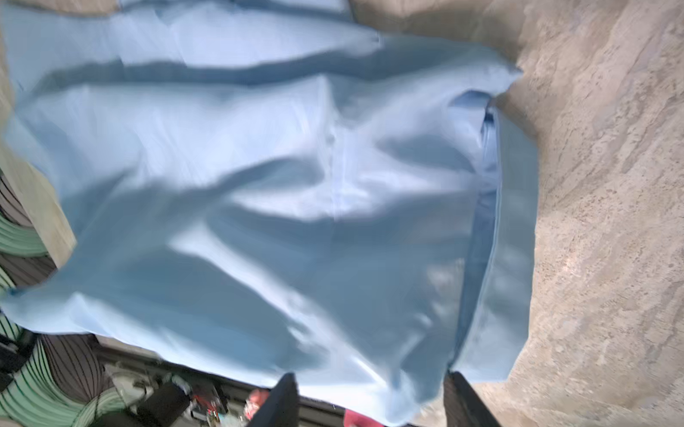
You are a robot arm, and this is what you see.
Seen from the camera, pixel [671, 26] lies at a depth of 14.1 centimeters.
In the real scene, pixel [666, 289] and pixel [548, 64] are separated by 16.4 centimeters, point to point.
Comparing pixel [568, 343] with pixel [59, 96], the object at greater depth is pixel [59, 96].
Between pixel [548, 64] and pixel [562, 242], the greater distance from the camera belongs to pixel [562, 242].
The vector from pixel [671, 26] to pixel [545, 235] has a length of 12.7 centimeters.
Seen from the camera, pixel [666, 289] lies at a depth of 17.6 centimeters.
